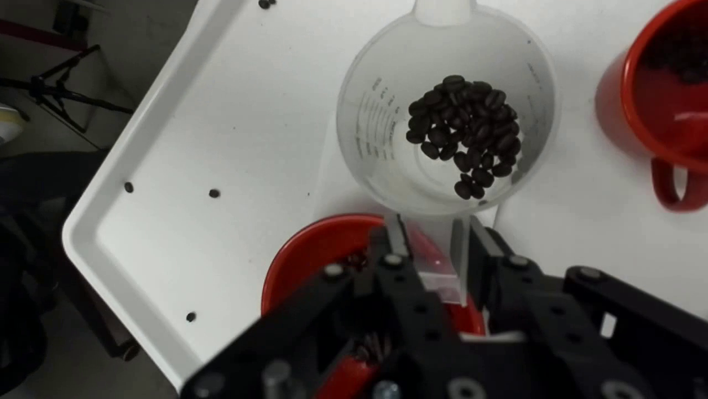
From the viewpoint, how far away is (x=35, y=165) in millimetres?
955

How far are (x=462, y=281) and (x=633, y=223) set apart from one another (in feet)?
0.640

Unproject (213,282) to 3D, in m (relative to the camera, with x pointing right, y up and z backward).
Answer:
(-0.140, -0.083, -0.406)

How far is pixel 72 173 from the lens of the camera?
1028 mm

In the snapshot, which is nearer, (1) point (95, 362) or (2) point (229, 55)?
(2) point (229, 55)

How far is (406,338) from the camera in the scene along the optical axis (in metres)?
0.089

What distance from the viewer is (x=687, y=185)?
0.853ft

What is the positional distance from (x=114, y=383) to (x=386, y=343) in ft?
5.854

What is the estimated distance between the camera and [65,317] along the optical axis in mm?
1553

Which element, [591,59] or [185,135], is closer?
[591,59]

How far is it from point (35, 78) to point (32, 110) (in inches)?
17.19

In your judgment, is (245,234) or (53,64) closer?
(245,234)

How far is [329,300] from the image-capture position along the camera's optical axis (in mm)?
108

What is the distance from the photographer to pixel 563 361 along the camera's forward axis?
0.260 ft

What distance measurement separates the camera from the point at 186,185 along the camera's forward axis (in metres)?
0.399

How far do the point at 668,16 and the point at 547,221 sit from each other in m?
0.147

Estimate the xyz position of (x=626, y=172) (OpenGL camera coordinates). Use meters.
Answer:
(0.187, 0.019, -0.277)
